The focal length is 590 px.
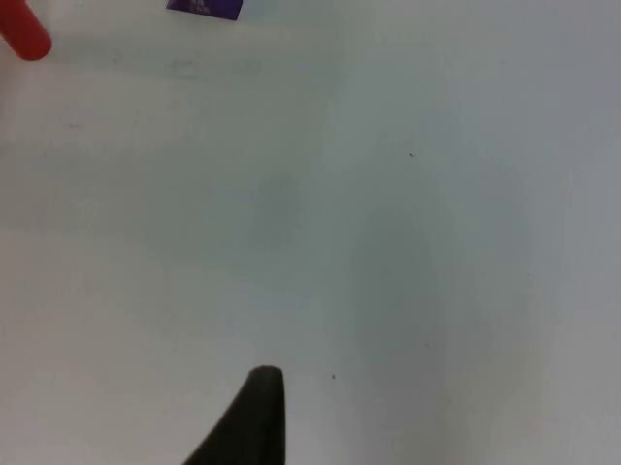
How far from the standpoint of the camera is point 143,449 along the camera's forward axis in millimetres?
368

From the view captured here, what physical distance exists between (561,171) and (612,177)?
0.035m

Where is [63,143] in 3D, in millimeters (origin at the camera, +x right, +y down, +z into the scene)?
(-183, -79, 445)

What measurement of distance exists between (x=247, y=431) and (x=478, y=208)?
352 mm

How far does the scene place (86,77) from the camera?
0.465 m

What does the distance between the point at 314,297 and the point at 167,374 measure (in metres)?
0.108

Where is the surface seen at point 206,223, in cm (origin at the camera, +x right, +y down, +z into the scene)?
(-7.3, -1.8, 41.8)

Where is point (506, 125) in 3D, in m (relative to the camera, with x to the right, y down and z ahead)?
(0.145, -0.091, 0.436)

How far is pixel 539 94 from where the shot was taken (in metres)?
0.444

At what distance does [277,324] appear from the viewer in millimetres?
391

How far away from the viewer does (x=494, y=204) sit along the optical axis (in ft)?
1.360

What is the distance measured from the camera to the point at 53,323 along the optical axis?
1.305ft

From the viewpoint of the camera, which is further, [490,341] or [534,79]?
[534,79]

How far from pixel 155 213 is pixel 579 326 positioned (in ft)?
0.969

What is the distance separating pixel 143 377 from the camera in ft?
1.256

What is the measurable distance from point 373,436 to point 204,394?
4.29 inches

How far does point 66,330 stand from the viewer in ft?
1.298

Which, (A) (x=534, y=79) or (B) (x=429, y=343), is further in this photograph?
(A) (x=534, y=79)

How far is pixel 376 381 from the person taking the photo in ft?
1.233

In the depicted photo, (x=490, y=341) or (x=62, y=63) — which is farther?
(x=62, y=63)

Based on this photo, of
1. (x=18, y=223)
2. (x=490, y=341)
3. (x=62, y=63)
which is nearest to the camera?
(x=490, y=341)

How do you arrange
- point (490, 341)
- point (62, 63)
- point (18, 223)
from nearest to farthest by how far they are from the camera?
point (490, 341) < point (18, 223) < point (62, 63)

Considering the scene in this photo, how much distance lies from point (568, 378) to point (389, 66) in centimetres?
25.8
